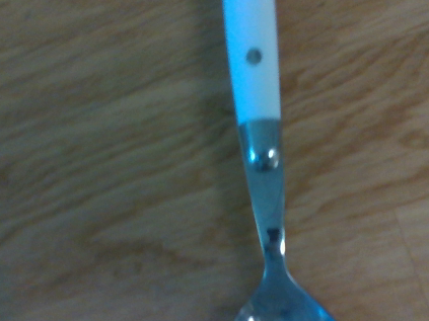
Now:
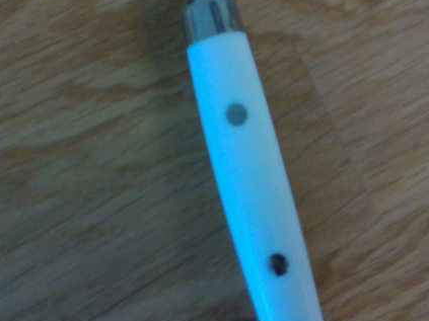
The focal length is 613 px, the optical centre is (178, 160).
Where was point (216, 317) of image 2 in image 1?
[208, 105]
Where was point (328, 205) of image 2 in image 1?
[303, 35]
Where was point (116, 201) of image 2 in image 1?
[148, 13]
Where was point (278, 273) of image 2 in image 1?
[253, 64]
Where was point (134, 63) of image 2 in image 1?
out of view
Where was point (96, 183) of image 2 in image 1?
out of view
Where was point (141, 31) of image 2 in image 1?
out of view
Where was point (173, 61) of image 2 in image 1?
out of view
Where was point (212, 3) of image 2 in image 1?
out of view
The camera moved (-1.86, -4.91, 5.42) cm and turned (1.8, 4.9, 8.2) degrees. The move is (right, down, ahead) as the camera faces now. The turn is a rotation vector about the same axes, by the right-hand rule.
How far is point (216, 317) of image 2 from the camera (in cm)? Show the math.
Same point in image 1: (208, 105)
Lens distortion: small
Without the rotation = (208, 105) rotated by (-1.8, -4.9, -8.2) degrees = (149, 124)
Disparity in y = 124 - 317 = -193 px
Pixels from centre = 124 - 160 = -36 px
Depth = (focal length * move down - pixels from centre * move ahead) / disparity = (613 * (-4.91) - (-36) * 5.42) / (-193) = (-3009.83 - (-195.12)) / (-193) = -2814.71 / (-193) = 14.6 cm
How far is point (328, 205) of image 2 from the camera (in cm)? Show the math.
Same point in image 1: (303, 35)
Lens distortion: small
Without the rotation = (303, 35) rotated by (-1.8, -4.9, -8.2) degrees = (231, 44)
Disparity in y = 44 - 205 = -161 px
Pixels from centre = 44 - 160 = -116 px
Depth = (focal length * move down - pixels from centre * move ahead) / disparity = (613 * (-4.91) - (-116) * 5.42) / (-161) = (-3009.83 - (-628.72)) / (-161) = -2381.11 / (-161) = 14.8 cm
